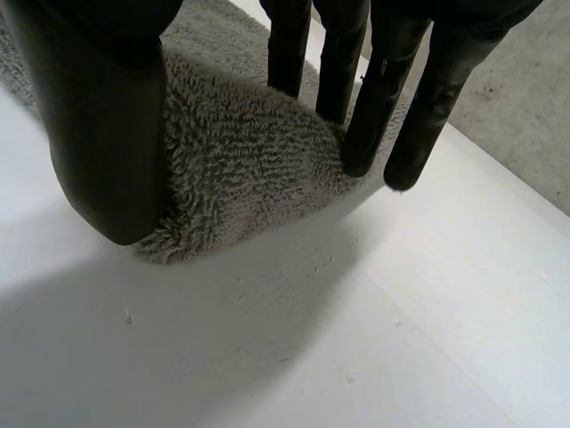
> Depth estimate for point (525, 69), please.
about 541 mm
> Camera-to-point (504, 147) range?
about 582 mm
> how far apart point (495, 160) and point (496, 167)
about 25 mm
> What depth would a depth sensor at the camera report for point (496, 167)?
about 551 mm
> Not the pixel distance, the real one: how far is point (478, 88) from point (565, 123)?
about 135 mm
